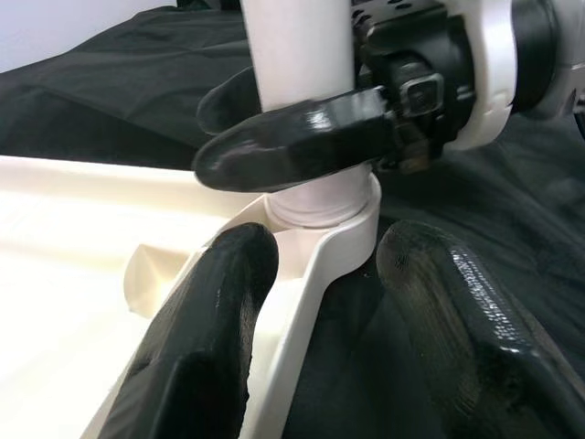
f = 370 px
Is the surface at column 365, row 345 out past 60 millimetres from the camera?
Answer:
yes
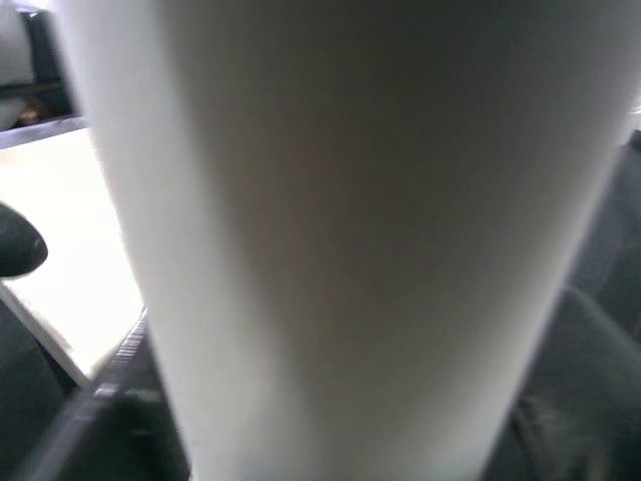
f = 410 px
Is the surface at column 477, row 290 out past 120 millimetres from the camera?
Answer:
no
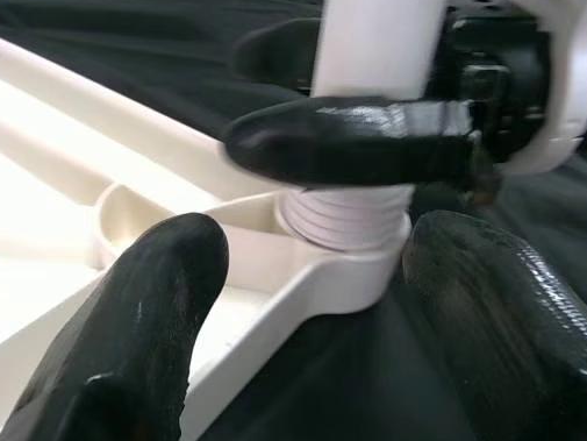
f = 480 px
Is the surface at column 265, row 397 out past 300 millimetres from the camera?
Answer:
no
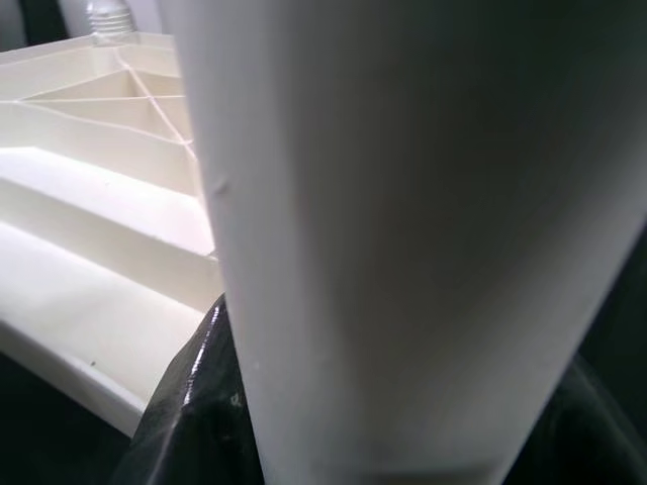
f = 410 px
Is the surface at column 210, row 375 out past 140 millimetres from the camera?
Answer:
no
